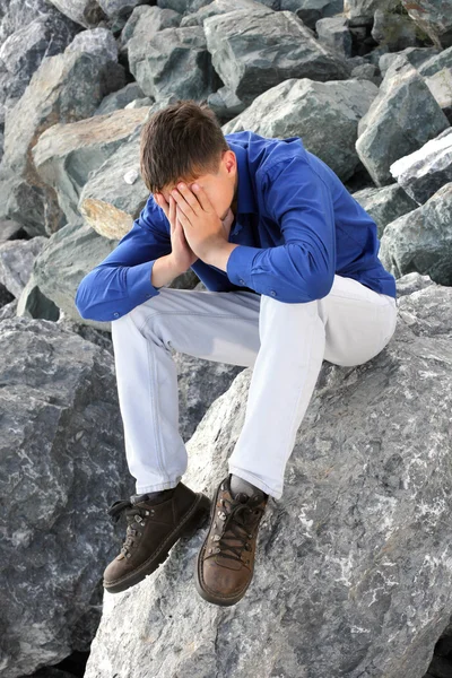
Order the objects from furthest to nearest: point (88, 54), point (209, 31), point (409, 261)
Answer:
point (88, 54) → point (209, 31) → point (409, 261)

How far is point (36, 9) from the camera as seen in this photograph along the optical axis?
15156mm

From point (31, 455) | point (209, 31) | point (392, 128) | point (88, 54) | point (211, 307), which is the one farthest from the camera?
point (88, 54)

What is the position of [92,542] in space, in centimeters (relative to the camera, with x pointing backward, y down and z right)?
(-484, 120, -79)

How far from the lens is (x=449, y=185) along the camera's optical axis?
5.78 metres

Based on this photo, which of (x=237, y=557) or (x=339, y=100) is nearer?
(x=237, y=557)

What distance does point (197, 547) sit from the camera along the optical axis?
3398mm

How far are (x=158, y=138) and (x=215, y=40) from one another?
759cm

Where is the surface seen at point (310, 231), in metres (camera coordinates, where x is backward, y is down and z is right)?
(-3.06, -0.40, 0.32)

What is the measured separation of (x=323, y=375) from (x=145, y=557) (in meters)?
1.14

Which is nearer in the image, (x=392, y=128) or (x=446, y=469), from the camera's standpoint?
(x=446, y=469)

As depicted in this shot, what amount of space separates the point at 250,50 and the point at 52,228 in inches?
163

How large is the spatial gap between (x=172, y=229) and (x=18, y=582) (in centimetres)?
238

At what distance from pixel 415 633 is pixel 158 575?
107 cm

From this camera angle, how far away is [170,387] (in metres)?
3.39

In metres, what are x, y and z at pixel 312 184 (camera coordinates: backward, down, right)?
(-3.18, -0.60, 0.34)

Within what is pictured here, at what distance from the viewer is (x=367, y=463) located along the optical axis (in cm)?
332

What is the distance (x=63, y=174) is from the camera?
1078 centimetres

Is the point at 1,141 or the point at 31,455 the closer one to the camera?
the point at 31,455

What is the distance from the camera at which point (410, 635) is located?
3.17 meters

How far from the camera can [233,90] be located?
987 centimetres

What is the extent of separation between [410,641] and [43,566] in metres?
2.31

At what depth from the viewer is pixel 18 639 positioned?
4.60 meters
